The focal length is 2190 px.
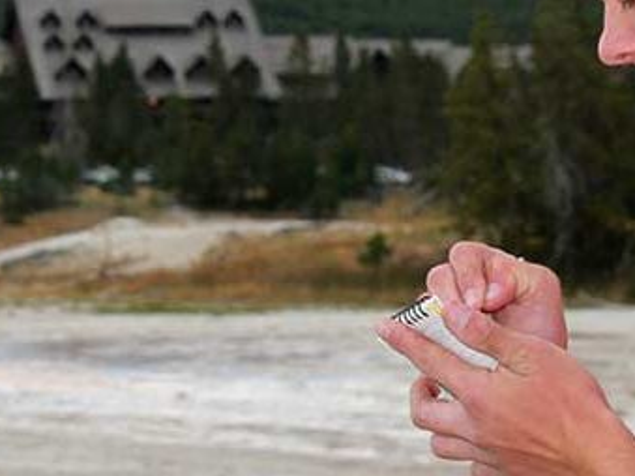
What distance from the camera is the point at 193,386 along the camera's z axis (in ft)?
90.7

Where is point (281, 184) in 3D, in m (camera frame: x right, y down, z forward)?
(-1.05, -1.57, 64.34)

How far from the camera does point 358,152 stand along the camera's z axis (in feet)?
228

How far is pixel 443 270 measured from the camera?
7.26 ft

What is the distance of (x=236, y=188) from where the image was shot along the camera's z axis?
64611 millimetres

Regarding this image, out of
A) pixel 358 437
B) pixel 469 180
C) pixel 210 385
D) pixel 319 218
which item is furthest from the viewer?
pixel 319 218

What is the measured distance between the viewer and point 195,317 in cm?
3867

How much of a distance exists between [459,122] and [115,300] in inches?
339

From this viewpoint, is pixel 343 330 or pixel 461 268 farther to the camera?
pixel 343 330

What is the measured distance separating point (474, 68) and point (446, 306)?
44.3m

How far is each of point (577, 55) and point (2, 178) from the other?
24.4m

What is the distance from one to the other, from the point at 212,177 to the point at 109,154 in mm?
11055

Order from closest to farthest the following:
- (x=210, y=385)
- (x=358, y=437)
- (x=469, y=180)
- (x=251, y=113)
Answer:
(x=358, y=437) < (x=210, y=385) < (x=469, y=180) < (x=251, y=113)

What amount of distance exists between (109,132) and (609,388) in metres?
50.2

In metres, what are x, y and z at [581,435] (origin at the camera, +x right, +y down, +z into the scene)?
(0.24, 0.18, 1.98)

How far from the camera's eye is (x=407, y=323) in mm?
2148

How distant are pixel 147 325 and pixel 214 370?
24.8ft

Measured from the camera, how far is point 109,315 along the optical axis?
39527 millimetres

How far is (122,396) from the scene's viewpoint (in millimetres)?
26757

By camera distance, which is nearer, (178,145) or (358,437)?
(358,437)

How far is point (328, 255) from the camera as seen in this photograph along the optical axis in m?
50.4

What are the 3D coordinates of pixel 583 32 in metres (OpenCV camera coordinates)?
(5.76, -4.44, 47.18)

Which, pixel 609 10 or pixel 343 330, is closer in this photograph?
pixel 609 10
